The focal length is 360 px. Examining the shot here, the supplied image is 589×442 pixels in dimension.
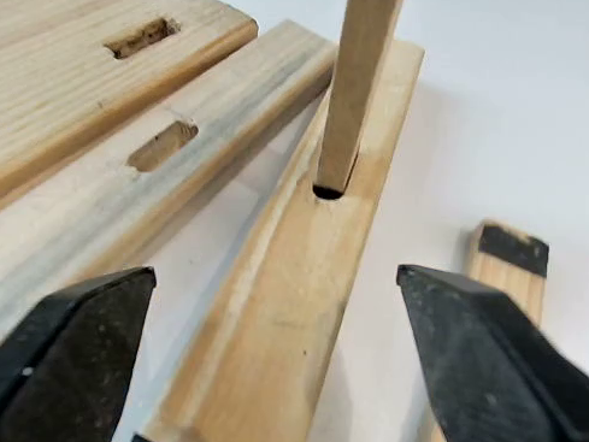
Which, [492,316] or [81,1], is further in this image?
[81,1]

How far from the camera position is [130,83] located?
5.82 inches

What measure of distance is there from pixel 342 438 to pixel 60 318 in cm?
8.2

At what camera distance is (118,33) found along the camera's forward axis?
167 mm

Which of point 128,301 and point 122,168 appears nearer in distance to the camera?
point 128,301

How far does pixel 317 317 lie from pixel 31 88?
0.133 m

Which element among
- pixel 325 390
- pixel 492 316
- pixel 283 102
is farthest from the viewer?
pixel 283 102

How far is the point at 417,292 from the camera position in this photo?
0.286ft

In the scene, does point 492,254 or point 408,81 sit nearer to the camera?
point 492,254

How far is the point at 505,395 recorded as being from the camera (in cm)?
5.7

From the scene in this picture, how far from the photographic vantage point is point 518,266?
137 millimetres

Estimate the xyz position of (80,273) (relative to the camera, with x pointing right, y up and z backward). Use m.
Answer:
(-0.060, -0.015, -0.101)

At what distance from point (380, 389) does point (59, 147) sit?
133 millimetres

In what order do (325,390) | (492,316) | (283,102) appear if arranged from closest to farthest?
(492,316) < (325,390) < (283,102)

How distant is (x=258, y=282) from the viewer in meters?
0.106

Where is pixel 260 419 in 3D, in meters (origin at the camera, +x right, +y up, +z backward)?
(-0.008, -0.048, -0.084)

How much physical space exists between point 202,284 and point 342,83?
7.9cm

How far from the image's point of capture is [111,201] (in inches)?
4.59

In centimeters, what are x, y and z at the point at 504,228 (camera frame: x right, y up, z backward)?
(8.3, -0.3, -14.7)

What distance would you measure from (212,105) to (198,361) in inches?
4.09

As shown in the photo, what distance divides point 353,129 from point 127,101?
89mm

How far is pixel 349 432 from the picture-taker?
0.338 feet

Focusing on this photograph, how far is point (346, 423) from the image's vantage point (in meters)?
0.104
